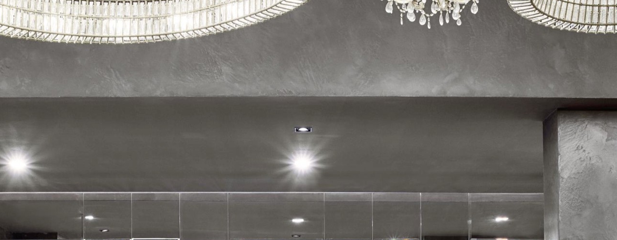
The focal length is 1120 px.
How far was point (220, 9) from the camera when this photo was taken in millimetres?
4669

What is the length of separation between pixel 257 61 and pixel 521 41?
1535mm

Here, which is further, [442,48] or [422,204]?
[422,204]

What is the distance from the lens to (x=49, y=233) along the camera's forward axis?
12.7 meters

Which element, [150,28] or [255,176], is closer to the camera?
[150,28]

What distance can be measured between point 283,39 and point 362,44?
46 cm

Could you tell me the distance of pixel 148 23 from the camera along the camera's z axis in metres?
4.88

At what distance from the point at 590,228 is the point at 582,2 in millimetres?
2484

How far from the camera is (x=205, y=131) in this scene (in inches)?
306

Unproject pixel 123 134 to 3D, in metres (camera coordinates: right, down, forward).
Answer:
(-1.30, 0.10, 7.88)

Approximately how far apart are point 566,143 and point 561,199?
1.13ft

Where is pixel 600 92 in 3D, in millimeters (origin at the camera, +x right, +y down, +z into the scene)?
(1681, -160, 6542)

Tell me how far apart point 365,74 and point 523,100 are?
956mm

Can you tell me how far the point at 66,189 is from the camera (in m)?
11.8

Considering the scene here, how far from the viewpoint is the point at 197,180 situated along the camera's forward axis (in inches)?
435

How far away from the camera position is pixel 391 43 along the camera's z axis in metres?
6.52

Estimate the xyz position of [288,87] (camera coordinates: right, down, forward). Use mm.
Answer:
(-119, -184, 6453)

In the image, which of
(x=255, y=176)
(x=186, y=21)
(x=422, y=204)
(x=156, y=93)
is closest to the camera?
(x=186, y=21)

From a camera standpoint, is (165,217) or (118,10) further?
(165,217)

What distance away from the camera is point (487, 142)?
27.3 ft

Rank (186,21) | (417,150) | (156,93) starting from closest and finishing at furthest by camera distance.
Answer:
(186,21)
(156,93)
(417,150)

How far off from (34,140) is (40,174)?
7.63ft

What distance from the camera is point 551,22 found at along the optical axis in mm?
4519
